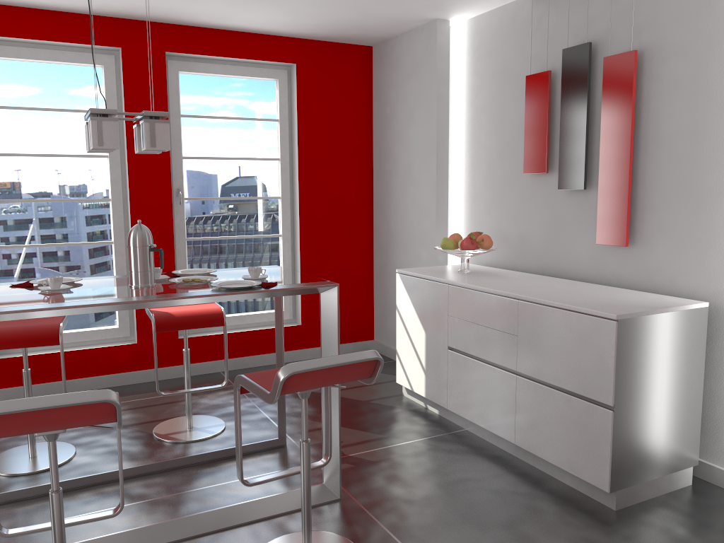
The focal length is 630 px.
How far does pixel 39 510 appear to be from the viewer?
280 cm

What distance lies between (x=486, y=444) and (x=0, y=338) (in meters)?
2.57

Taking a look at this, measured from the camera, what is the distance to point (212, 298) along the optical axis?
252 cm

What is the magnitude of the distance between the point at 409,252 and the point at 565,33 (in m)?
1.96

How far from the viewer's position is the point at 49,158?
434 centimetres

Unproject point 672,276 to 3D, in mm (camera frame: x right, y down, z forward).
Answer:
(1554, 23, 3136)

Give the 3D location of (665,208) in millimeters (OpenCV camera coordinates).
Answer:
(1524, -318, 3146)

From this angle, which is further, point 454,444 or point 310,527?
point 454,444

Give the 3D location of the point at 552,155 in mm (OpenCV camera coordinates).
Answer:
(1155, -705, 3801)

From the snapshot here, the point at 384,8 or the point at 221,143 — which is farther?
the point at 221,143

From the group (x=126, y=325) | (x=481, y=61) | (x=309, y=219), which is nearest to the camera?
(x=481, y=61)

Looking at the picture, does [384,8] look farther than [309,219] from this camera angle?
No

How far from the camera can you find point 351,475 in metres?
3.12

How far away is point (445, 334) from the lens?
3737mm

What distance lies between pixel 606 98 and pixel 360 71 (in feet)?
7.89

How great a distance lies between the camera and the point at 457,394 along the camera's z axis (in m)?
3.67

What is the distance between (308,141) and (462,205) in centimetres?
138

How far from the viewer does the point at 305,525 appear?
2347 mm

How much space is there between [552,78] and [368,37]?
1.74 meters

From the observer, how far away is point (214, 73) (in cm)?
477

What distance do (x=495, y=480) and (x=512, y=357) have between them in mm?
611

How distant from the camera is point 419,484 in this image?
3012 millimetres

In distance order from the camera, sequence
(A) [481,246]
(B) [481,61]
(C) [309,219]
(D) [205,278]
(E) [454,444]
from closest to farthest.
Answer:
(D) [205,278] < (E) [454,444] < (A) [481,246] < (B) [481,61] < (C) [309,219]
